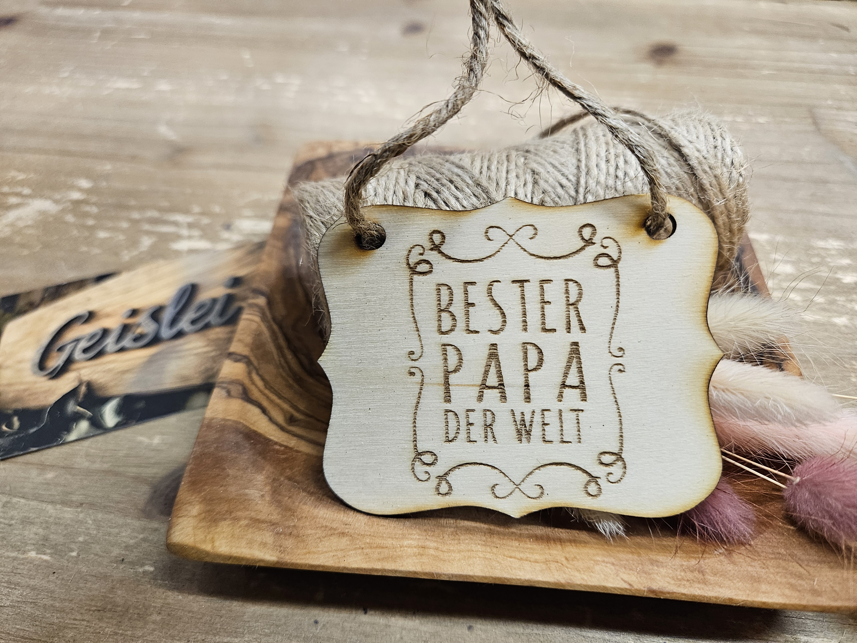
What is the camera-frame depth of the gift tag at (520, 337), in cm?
14.1
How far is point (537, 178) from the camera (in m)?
0.14
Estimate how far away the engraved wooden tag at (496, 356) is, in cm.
14.1
